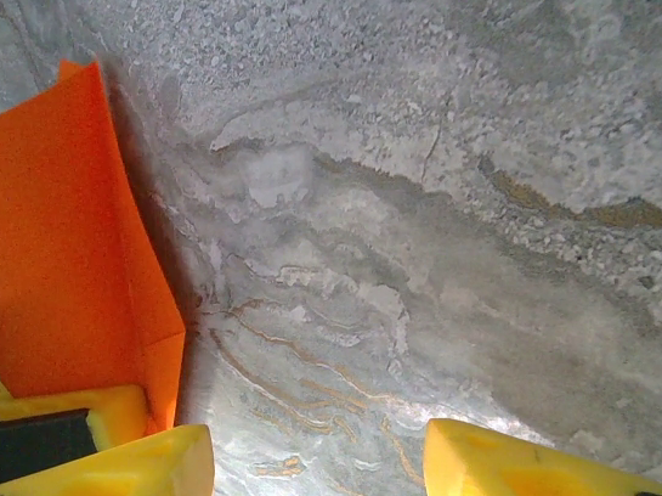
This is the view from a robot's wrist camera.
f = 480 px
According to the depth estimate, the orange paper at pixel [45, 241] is six inches from the camera.
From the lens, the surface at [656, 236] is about three inches away.
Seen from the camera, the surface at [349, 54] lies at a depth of four inches.
